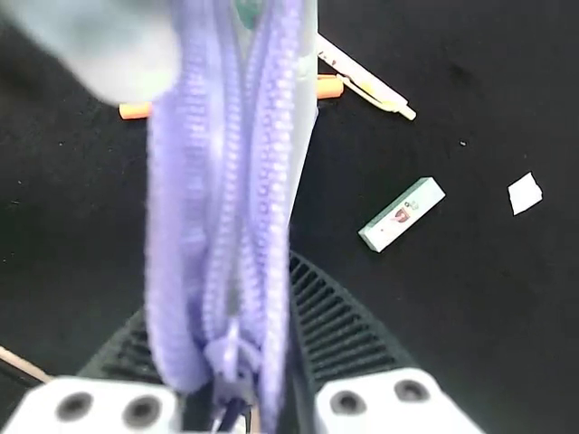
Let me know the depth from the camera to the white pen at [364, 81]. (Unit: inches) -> I'd estimate 10.8 in.
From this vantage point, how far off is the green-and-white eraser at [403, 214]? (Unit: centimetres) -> Roughly 27.7 cm.
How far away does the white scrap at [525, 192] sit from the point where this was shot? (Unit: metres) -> Looks like 0.295 m.
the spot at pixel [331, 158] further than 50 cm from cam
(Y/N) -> N.
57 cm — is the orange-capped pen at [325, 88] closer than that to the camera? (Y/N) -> Y.
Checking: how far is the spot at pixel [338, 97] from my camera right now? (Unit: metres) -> Depth: 0.280 m.
